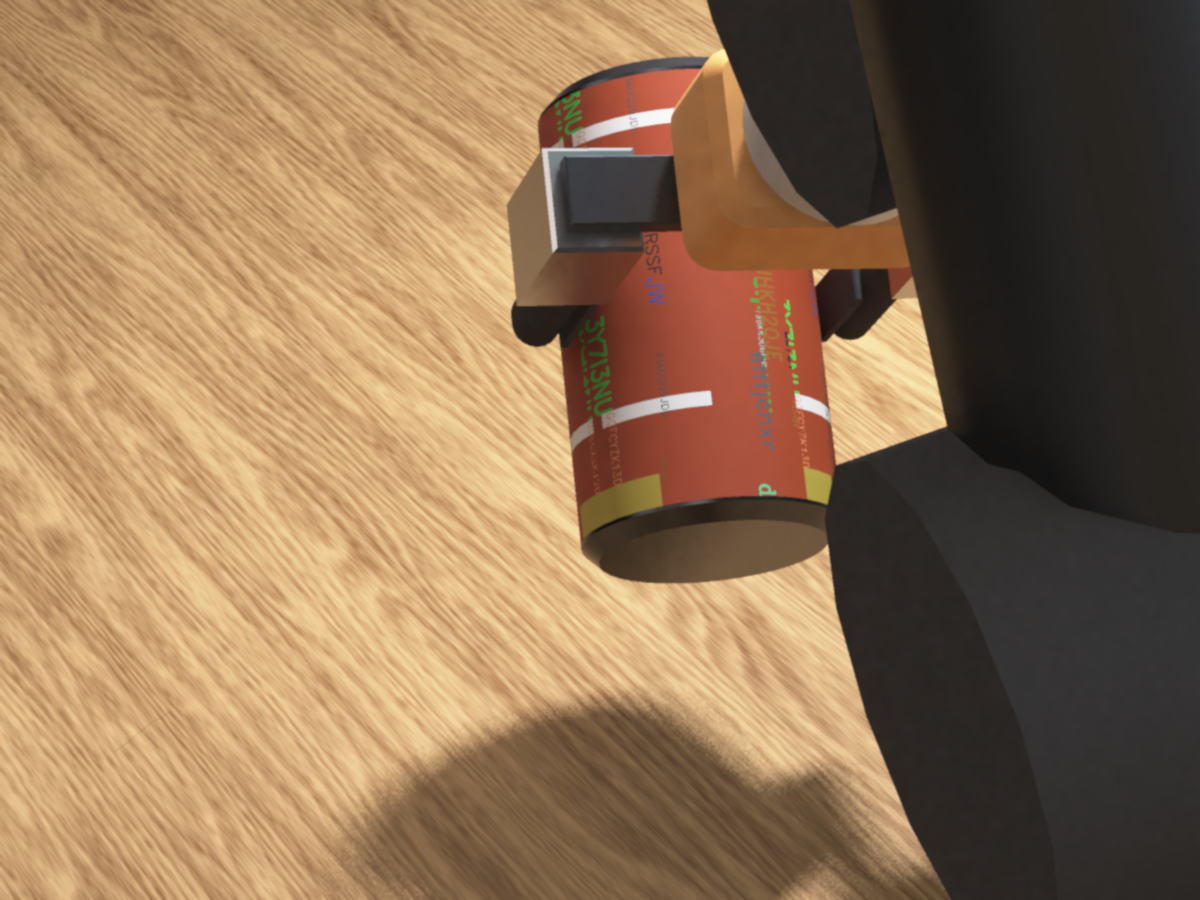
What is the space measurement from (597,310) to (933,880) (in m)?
0.164

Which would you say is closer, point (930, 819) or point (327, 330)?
point (930, 819)

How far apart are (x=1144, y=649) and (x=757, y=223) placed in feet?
0.827

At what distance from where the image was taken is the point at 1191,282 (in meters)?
0.761

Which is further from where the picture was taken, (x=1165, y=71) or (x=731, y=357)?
(x=731, y=357)

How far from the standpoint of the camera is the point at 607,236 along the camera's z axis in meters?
1.034

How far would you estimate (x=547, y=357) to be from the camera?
1.414 metres

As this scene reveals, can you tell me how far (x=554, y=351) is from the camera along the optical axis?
141.7 centimetres

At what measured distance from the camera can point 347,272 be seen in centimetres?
150.8

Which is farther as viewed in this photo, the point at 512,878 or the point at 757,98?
the point at 512,878

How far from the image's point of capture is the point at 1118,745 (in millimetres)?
770

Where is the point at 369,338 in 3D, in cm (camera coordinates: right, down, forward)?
(-7.5, -3.6, 145.6)

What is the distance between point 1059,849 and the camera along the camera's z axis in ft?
2.529

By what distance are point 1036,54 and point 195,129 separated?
938 millimetres

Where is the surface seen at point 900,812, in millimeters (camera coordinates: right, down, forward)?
(76, 92, 1129)

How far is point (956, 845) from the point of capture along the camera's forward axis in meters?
0.832

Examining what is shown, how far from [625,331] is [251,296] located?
0.423m
